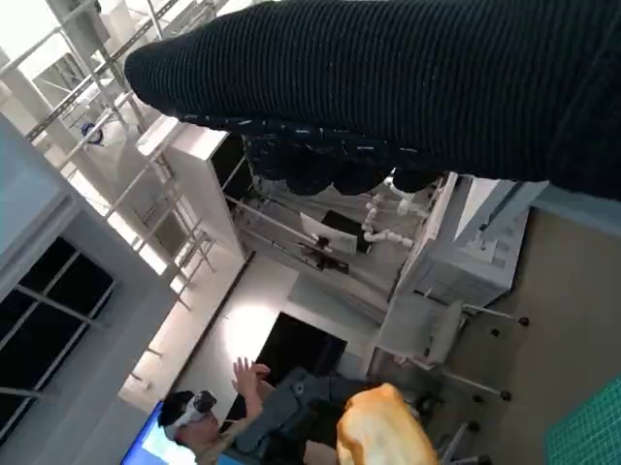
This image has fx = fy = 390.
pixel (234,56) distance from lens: 7.8 centimetres
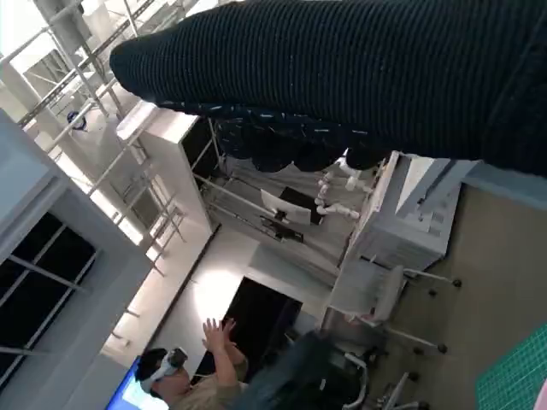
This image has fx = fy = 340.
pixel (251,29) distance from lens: 7.4 centimetres
